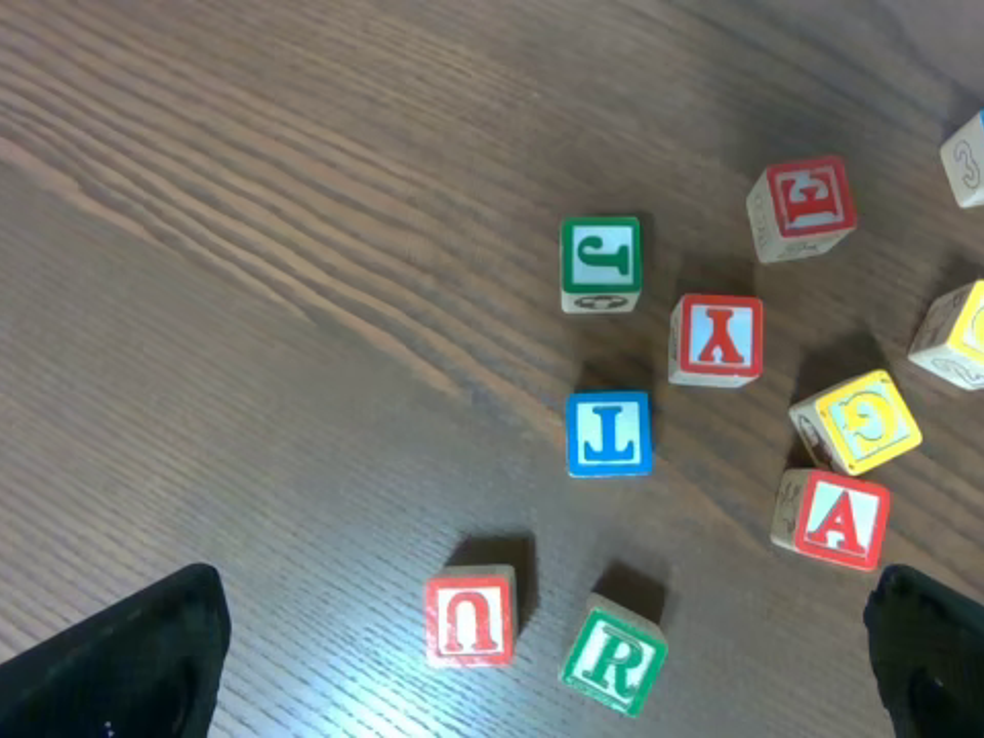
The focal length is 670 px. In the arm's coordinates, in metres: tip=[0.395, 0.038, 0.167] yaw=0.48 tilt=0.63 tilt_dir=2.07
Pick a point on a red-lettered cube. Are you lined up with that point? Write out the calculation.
Red-lettered cube: at (716, 324)
Spot straight below the gripper: (544, 530)
Error right in the picture ≈ 0.063 m
Error up in the picture ≈ 0.076 m
Picture right, in the arm's axes = (cos(yaw), sin(yaw)) = (cos(0.48), sin(0.48)) = (0.887, 0.462)
Picture up, in the arm's axes = (-sin(yaw), cos(yaw)) = (-0.462, 0.887)
Move = error right · picture right + error up · picture up = 0.063 · (0.887, 0.462) + 0.076 · (-0.462, 0.887) = (0.021, 0.097) m
New position = tip + move = (0.395, 0.038) + (0.021, 0.097) = (0.416, 0.135) m
Length of the move = √(0.021² + 0.097²) = 0.099 m
Lined up (within 0.02 m)? 0.099 ≥ 0.02, so no
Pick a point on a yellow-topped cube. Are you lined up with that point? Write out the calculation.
Yellow-topped cube: at (853, 421)
Spot straight below the gripper: (544, 530)
Error right in the picture ≈ 0.112 m
Error up in the picture ≈ 0.041 m
Picture right, in the arm's axes = (cos(yaw), sin(yaw)) = (cos(0.48), sin(0.48)) = (0.887, 0.462)
Picture up, in the arm's axes = (-sin(yaw), cos(yaw)) = (-0.462, 0.887)
Move = error right · picture right + error up · picture up = 0.112 · (0.887, 0.462) + 0.041 · (-0.462, 0.887) = (0.080, 0.088) m
New position = tip + move = (0.395, 0.038) + (0.080, 0.088) = (0.475, 0.126) m
Length of the move = √(0.080² + 0.088²) = 0.119 m
Lined up (within 0.02 m)? 0.119 ≥ 0.02, so no
